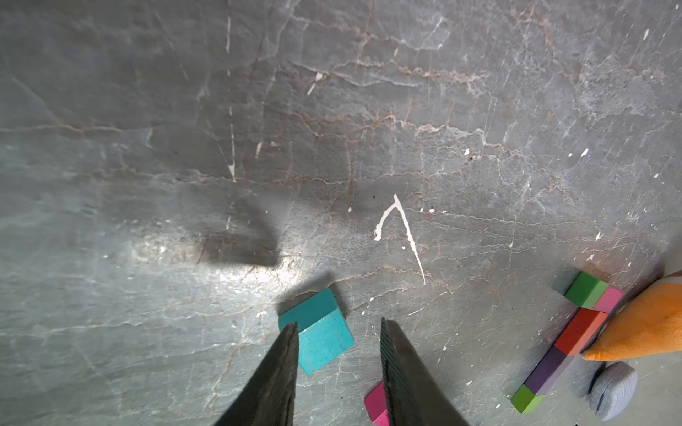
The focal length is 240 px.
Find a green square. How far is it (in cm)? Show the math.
Location: (586, 290)
Opposite edges: (577, 304), (595, 278)
Span in the image = sqrt((595 - 577)^2 + (304 - 278)^2) = 32 px
Physical span ≈ 2.9 cm
Distance = focal length * physical span / span in the image = 240 * 2.9 / 32 = 21.8 cm
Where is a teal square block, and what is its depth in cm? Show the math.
Location: (325, 339)
Opposite edges: (301, 303), (333, 360)
Span in the image = sqrt((333 - 301)^2 + (360 - 303)^2) = 65 px
Physical span ≈ 3.2 cm
Distance = focal length * physical span / span in the image = 240 * 3.2 / 65 = 11.8 cm
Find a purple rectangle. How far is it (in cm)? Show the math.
Location: (555, 361)
Opposite edges: (532, 391), (562, 352)
Span in the image = sqrt((562 - 532)^2 + (391 - 352)^2) = 49 px
Physical span ≈ 5.7 cm
Distance = focal length * physical span / span in the image = 240 * 5.7 / 49 = 27.9 cm
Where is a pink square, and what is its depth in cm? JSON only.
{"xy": [612, 295], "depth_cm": 25.4}
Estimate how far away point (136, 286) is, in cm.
9.2
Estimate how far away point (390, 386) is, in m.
0.083
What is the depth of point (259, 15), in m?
0.075
